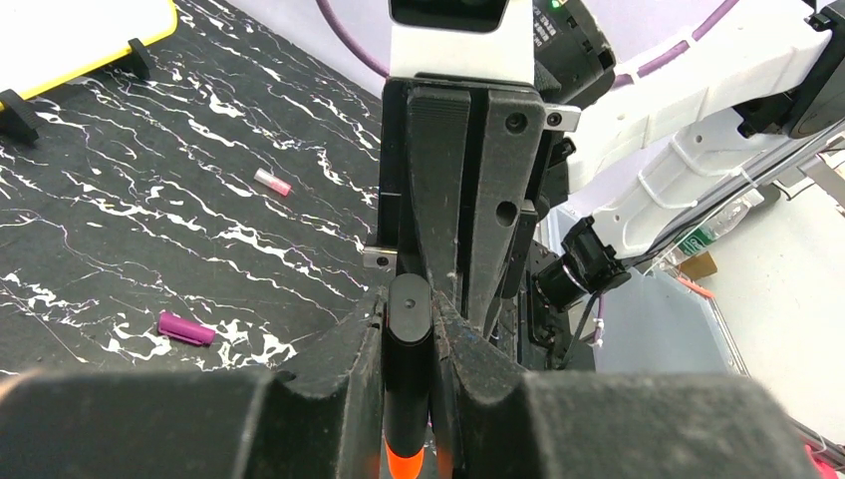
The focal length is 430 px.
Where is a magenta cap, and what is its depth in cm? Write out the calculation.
Location: (183, 329)
Endpoints: (159, 321), (213, 339)
Size in the image = √((213 - 159)² + (339 - 321)²) = 57 px
True size ≈ 4.1 cm
Depth = focal length · true size / size in the image = 430 · 4.1 / 57 = 30.9 cm
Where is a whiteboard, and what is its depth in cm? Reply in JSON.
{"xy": [66, 37], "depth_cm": 40.5}
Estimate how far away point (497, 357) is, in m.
0.085
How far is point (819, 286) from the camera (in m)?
2.146
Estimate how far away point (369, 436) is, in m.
0.075
